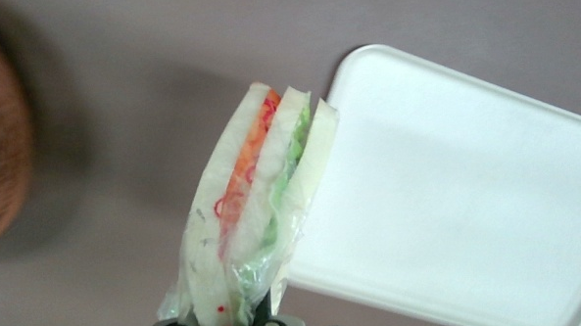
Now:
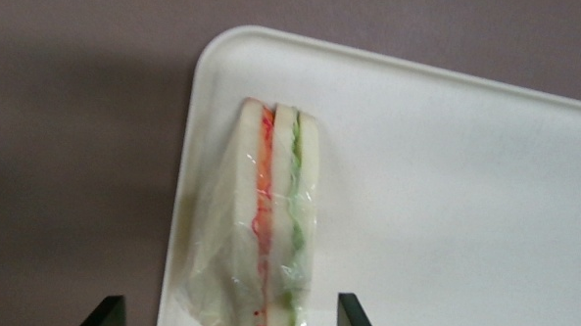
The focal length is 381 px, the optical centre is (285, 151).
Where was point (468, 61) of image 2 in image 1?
[510, 81]
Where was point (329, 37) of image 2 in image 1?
[422, 56]
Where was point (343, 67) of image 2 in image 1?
[427, 76]
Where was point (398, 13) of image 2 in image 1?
[468, 45]
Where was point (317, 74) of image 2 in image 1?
[410, 79]
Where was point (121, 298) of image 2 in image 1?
on the gripper
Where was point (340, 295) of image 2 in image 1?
on the gripper
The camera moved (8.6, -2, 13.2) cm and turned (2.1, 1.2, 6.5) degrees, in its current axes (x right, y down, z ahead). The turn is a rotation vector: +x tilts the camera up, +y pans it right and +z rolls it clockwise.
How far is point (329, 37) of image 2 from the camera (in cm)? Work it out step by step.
Same point in image 1: (422, 56)
Lens distortion: small
With the camera's turn undone = (422, 56) rotated by (-2.1, -1.2, -6.5) degrees = (401, 57)
Disparity in x = 401 - 329 = 72 px
Pixels from centre = 401 - 285 = 116 px
Depth = (focal length * move right - pixels from centre * move ahead) / disparity = (381 * 8.6 - 116 * 13.2) / 72 = (3276.6 - 1531.2) / 72 = 1745.4 / 72 = 24.2 cm
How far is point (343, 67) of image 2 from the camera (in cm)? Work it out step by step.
Same point in image 1: (427, 76)
Lens distortion: small
With the camera's turn undone = (427, 76) rotated by (-2.1, -1.2, -6.5) degrees = (409, 76)
Disparity in x = 409 - 343 = 66 px
Pixels from centre = 409 - 285 = 124 px
Depth = (focal length * move right - pixels from centre * move ahead) / disparity = (381 * 8.6 - 124 * 13.2) / 66 = (3276.6 - 1636.8) / 66 = 1639.8 / 66 = 24.8 cm
